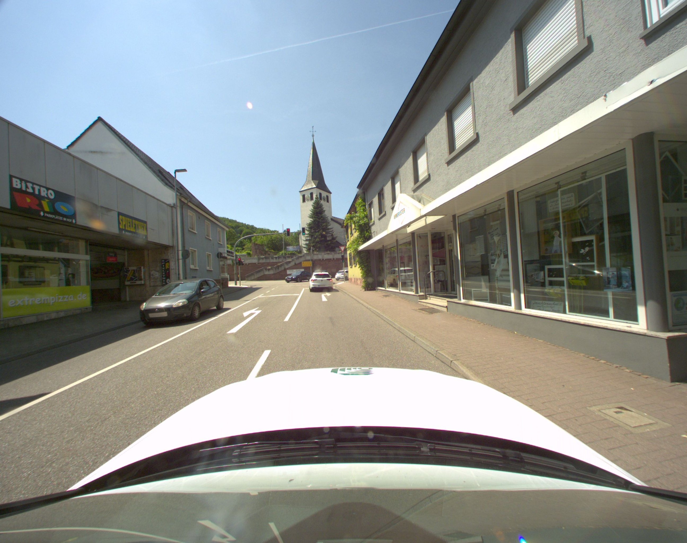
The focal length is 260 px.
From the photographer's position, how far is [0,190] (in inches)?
277

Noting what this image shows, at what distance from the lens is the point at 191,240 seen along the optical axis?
18.8m

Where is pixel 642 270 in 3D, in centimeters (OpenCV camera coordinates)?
(369, 0, 322)

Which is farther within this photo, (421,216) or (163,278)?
(163,278)

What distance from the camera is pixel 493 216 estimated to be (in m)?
6.96

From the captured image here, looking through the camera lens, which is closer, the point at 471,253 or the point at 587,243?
the point at 587,243

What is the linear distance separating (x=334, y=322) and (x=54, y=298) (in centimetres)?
1103

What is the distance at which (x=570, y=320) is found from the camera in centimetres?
407

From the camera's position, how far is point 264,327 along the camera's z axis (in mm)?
7117

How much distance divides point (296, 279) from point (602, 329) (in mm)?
33729

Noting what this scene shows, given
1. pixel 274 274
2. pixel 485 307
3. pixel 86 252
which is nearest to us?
pixel 485 307

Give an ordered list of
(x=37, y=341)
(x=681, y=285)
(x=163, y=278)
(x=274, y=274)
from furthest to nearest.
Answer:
(x=274, y=274) > (x=163, y=278) > (x=37, y=341) > (x=681, y=285)

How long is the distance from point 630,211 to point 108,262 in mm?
21960

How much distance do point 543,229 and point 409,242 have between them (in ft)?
24.6

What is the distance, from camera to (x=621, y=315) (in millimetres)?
3580

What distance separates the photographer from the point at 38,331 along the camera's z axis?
770 cm

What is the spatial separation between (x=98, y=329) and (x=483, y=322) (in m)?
11.3

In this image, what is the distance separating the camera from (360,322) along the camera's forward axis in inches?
295

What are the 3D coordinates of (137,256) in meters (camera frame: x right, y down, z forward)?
(-12.54, -0.81, 15.30)

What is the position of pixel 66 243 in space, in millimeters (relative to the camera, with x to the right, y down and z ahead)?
(-12106, -1128, 11032)

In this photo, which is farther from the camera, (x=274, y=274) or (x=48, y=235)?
(x=274, y=274)

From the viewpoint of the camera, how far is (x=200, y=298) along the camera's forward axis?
969 centimetres

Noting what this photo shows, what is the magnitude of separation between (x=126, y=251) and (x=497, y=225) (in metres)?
19.0
